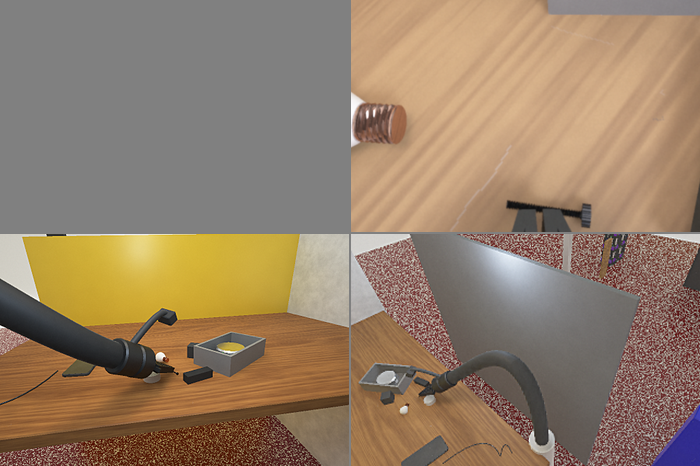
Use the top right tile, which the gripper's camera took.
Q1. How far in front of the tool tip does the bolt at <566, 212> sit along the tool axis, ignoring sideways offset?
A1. Still 0.007 metres.

